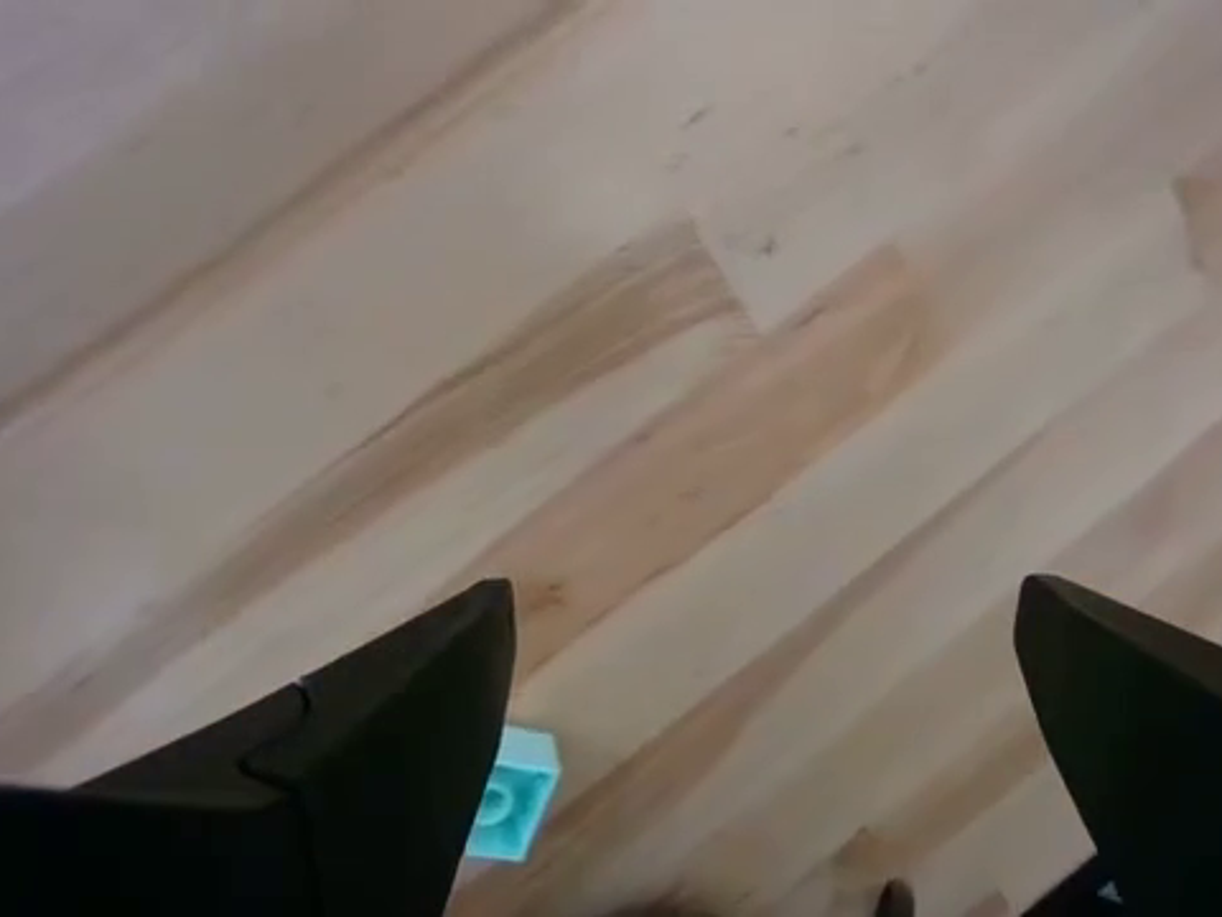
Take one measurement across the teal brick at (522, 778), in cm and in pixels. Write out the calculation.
True size ≈ 3.8 cm
Edges: (496, 861), (538, 730)
Size in the image = √((538 - 496)² + (861 - 730)²) = 138 px
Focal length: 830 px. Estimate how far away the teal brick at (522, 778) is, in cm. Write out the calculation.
Distance from the camera = focal length × true size / size in the image = 830 × 3.8 / 138 = 22.9 cm
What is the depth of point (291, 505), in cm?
21.8
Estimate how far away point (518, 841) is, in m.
0.240
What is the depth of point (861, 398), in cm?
25.6
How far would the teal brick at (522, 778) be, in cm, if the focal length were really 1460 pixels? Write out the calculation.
Distance from the camera = focal length × true size / size in the image = 1460 × 3.8 / 138 = 40.2 cm
